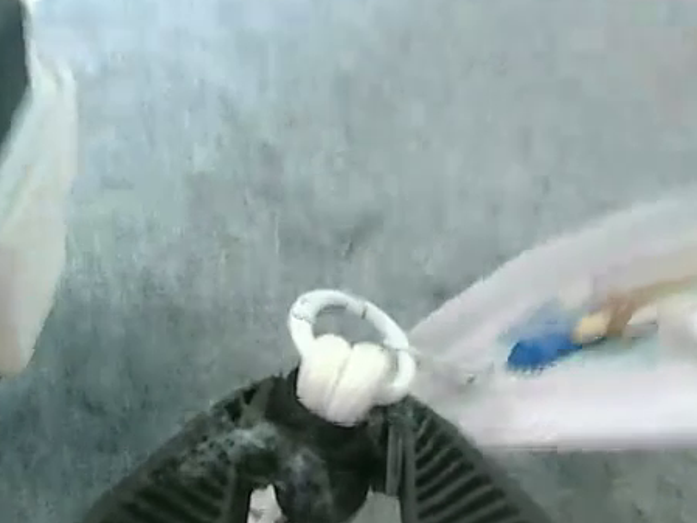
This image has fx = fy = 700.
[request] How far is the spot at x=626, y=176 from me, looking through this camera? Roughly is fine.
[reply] approx. 14 inches
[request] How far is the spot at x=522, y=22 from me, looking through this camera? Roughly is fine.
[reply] approx. 17 inches
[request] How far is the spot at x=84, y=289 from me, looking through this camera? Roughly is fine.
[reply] approx. 10 inches
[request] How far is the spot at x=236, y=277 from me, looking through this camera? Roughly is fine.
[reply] approx. 11 inches
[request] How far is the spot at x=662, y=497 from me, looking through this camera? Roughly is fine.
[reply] approx. 11 inches
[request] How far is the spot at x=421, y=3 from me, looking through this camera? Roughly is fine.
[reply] approx. 16 inches
